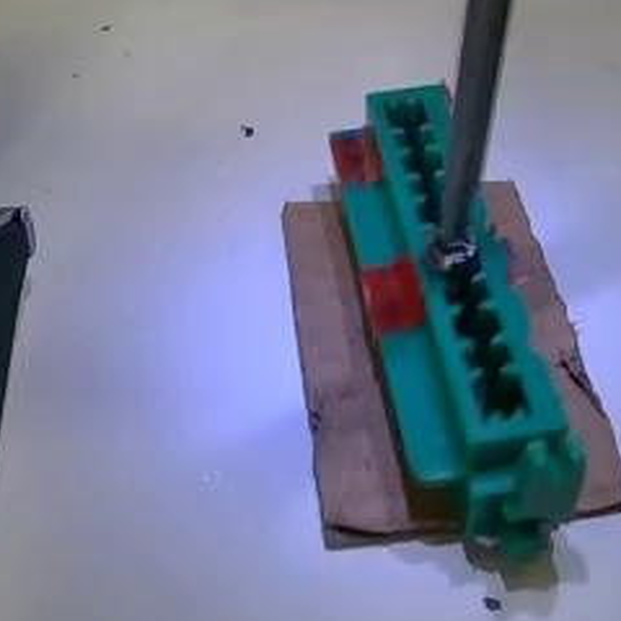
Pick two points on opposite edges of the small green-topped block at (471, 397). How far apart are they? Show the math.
Actual size ~ 4.9 cm
Opposite edges: (367, 126), (533, 556)
Size in the image = sqrt((533 - 367)**2 + (556 - 126)**2) = 461 px
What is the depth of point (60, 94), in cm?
13.6
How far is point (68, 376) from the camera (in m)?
0.10
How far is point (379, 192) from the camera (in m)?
0.11
